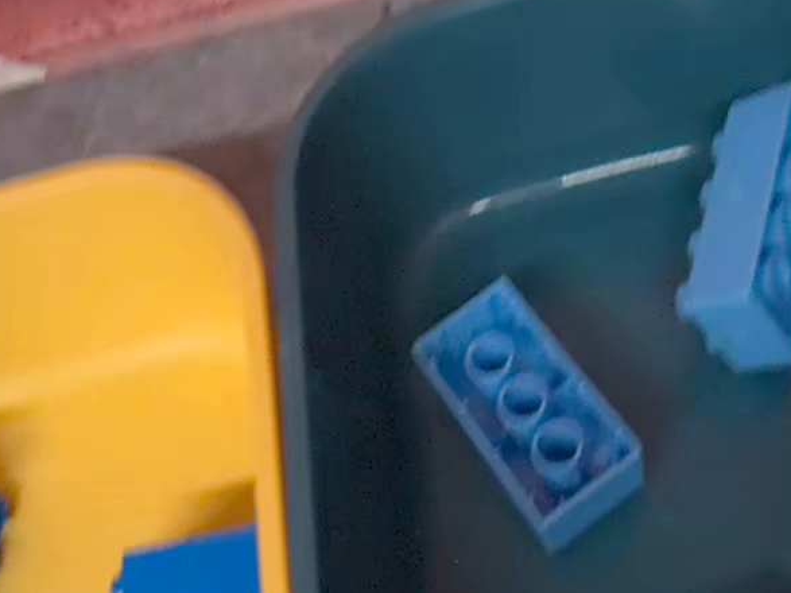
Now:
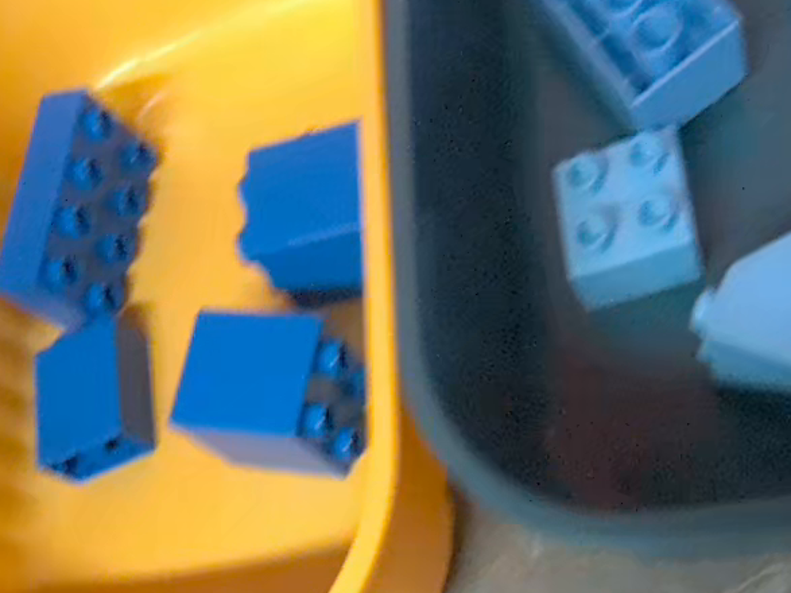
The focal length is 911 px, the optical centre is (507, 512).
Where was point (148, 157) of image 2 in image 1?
[1, 511]
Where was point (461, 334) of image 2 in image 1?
out of view
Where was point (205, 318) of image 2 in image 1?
out of view
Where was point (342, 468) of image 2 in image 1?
out of view
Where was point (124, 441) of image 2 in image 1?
out of view
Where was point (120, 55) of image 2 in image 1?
out of view
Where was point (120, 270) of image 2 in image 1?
out of view
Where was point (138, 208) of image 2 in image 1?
out of view
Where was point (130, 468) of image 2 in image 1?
out of view
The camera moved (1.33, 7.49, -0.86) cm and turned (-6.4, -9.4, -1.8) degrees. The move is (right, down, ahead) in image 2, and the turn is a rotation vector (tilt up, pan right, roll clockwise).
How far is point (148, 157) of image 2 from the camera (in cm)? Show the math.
Match in image 1: (1, 511)
Lens distortion: small, but non-square pixels can throw off triangulation
Depth by eye ≈ 30.4 cm
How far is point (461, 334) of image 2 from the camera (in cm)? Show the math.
Match in image 1: out of view, so can't triangulate
Depth by eye ≈ 20.2 cm
